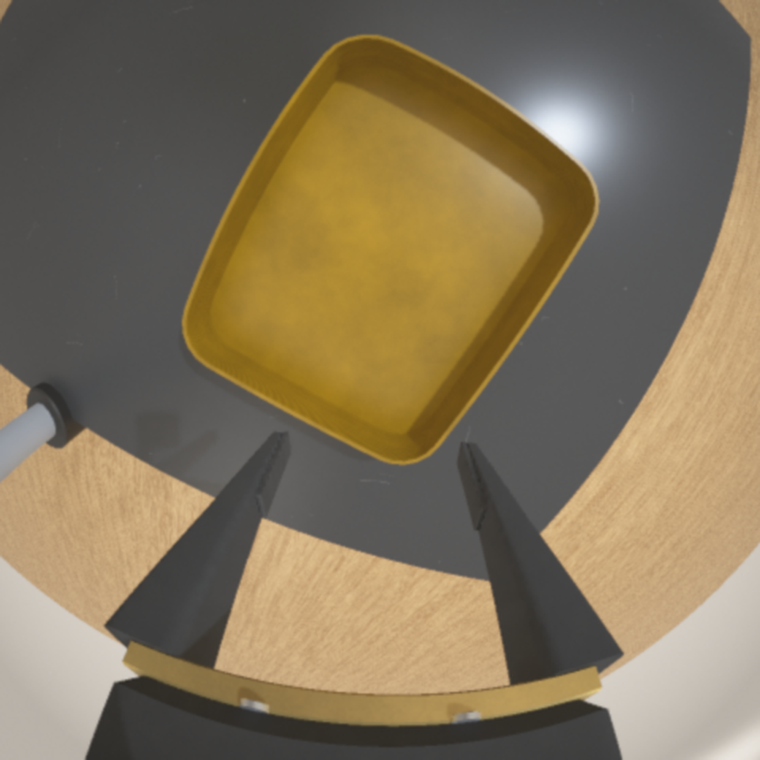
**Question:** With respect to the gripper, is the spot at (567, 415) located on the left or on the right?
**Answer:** right

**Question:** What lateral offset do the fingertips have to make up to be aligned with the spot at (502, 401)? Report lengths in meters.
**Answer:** 0.110 meters right

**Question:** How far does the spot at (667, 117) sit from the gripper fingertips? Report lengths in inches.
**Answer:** 16.0 inches

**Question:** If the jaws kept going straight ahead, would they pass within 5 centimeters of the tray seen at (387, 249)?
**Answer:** no

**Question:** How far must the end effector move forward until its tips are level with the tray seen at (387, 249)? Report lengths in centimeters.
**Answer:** 16.5 centimeters

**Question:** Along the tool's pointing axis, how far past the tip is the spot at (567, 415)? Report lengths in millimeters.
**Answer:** 165 millimeters

